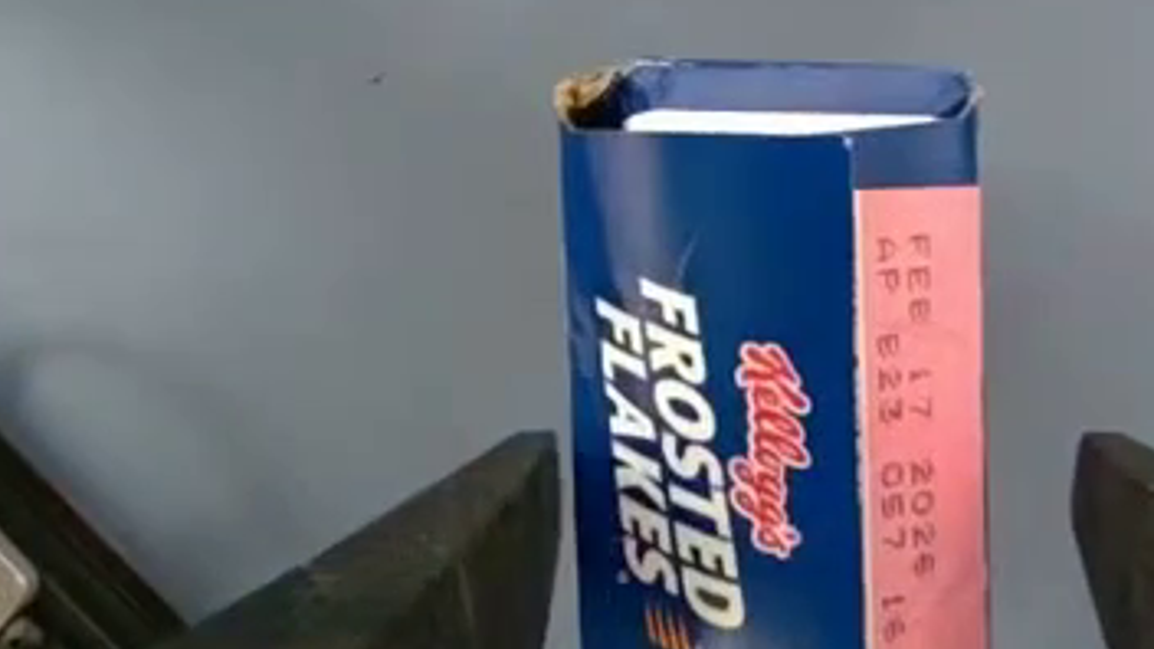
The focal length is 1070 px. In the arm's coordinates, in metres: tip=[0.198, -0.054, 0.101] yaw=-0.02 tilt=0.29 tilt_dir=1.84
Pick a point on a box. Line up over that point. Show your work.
Box: pixel (768, 181)
Where the gripper would land: (821, 477)
Gap right in the picture ≈ -0.005 m
Gap up in the picture ≈ 0.030 m
Picture right, in the arm's axes = (cos(yaw), sin(yaw)) = (cos(-0.02), sin(-0.02)) = (1.000, -0.020)
Picture up, in the arm's axes = (-sin(yaw), cos(yaw)) = (0.020, 1.000)
Move = gap right × picture right + gap up × picture up = -0.005 × (1.000, -0.020) + 0.030 × (0.020, 1.000) = (-0.004, 0.030) m
Target = tip + move = (0.198, -0.054) + (-0.004, 0.030) = (0.194, -0.024) m
Distance to move = √((-0.004)² + 0.030²) = 0.030 m
Lined up before moving (within 0.02 m)? 0.030 ≥ 0.02, so no
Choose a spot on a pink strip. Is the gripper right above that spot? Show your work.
Pink strip: pixel (922, 227)
Where the gripper would land: (821, 477)
Gap right in the picture ≈ 0.009 m
Gap up in the picture ≈ 0.026 m
Picture right, in the arm's axes = (cos(yaw), sin(yaw)) = (cos(-0.02), sin(-0.02)) = (1.000, -0.020)
Picture up, in the arm's axes = (-sin(yaw), cos(yaw)) = (0.020, 1.000)
Move = gap right × picture right + gap up × picture up = 0.009 × (1.000, -0.020) + 0.026 × (0.020, 1.000) = (0.010, 0.026) m
Target = tip + move = (0.198, -0.054) + (0.010, 0.026) = (0.208, -0.028) m
Distance to move = √(0.010² + 0.026²) = 0.028 m
Lined up (within 0.02 m)? 0.028 ≥ 0.02, so no
